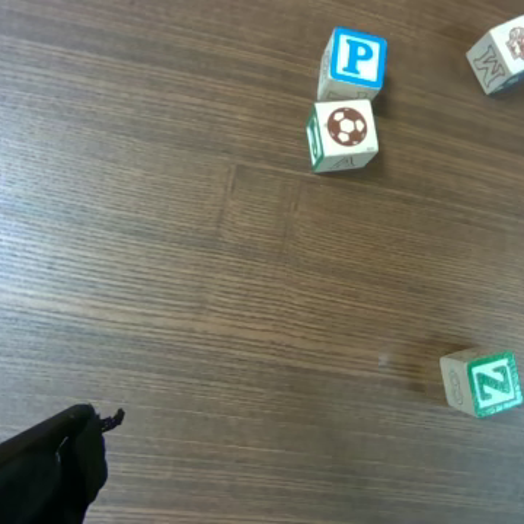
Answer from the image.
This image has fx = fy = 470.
> Exceeds 5.1 cm in width: the arch-letter cube near (352, 66)? True or false?
False
